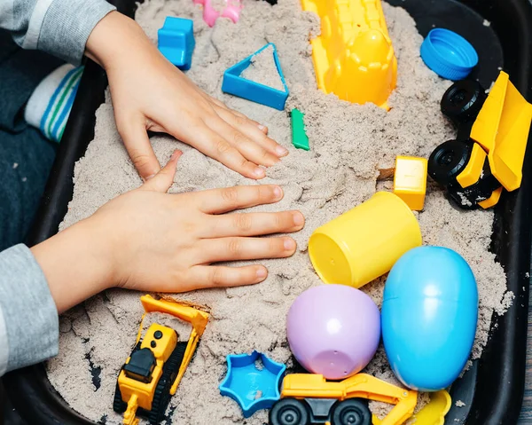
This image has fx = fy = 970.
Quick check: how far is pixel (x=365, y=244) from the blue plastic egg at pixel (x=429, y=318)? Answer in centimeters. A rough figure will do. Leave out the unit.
6
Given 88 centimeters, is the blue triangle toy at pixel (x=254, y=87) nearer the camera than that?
yes
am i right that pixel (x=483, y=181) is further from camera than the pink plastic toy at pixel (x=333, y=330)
yes
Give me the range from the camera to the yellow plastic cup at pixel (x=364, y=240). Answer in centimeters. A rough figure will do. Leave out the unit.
59
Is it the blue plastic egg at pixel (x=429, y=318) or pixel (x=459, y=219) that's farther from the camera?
pixel (x=459, y=219)
